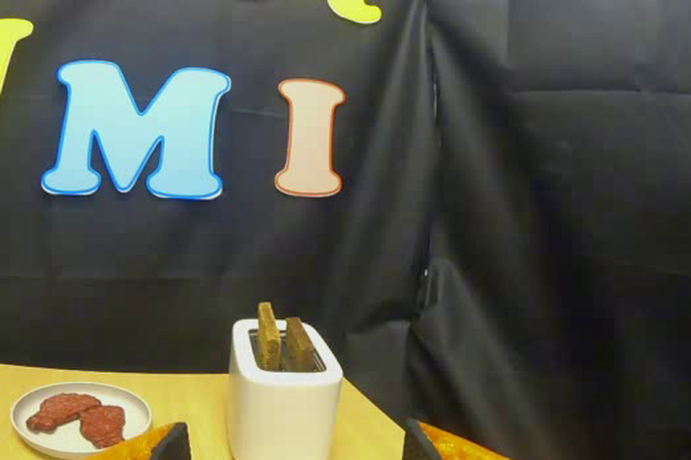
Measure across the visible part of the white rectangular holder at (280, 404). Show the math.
Real size ~ 12.0 cm
Edge pixels: (228, 393), (337, 400)
Size in the image = sqrt((337 - 228)**2 + (400 - 393)**2) = 109 px
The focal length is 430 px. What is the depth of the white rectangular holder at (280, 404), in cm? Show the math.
Depth = focal length * real size / size in the image = 430 * 12.0 / 109 = 47.3 cm
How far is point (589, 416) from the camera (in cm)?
63.0
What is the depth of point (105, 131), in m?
0.73
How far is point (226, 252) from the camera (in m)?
0.86
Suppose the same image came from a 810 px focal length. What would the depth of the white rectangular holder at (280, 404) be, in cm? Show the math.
Depth = focal length * real size / size in the image = 810 * 12.0 / 109 = 89.2 cm
